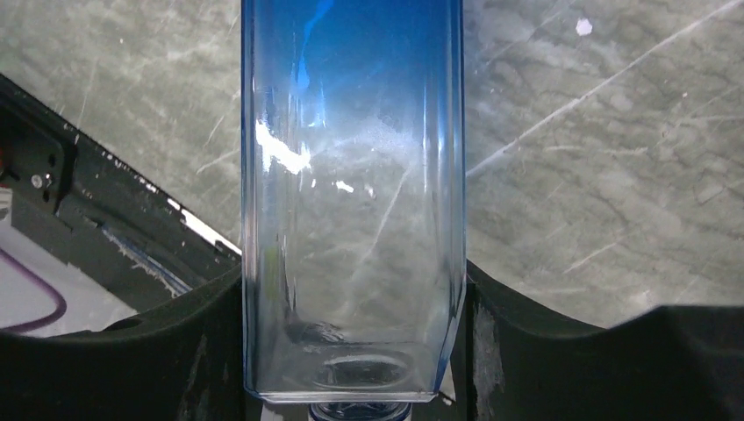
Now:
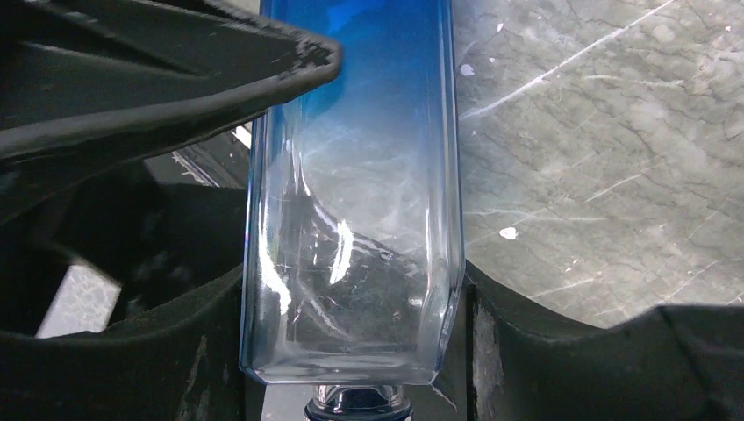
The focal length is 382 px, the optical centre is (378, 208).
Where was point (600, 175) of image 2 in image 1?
[575, 246]
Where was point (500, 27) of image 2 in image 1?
hidden
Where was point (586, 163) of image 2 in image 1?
[559, 235]
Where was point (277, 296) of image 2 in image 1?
moved
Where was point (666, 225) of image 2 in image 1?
[649, 292]
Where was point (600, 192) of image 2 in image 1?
[577, 263]
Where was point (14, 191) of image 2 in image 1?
moved
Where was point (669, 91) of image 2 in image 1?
[635, 159]
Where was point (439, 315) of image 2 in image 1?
moved
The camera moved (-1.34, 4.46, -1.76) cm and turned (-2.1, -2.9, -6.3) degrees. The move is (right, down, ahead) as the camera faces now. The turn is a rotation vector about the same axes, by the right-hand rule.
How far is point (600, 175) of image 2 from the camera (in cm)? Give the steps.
Match in image 1: (575, 246)
Lens distortion: small
Without the rotation = (575, 246) rotated by (2.1, 2.9, 6.3) degrees = (594, 256)
Parallax in y = 256 - 175 = 81 px
Pixels from centre = 256 - 208 = 48 px
Depth = (focal length × move down - pixels from centre × move ahead) / parallax = (382 × 4.46 - 48 × (-1.76)) / 81 = (1703.72 - (-84.48)) / 81 = 1788.2 / 81 = 22.1 cm
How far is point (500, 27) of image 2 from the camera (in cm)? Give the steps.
Match in image 1: hidden, so can't triangulate
Depth by eye ≈ 21.6 cm
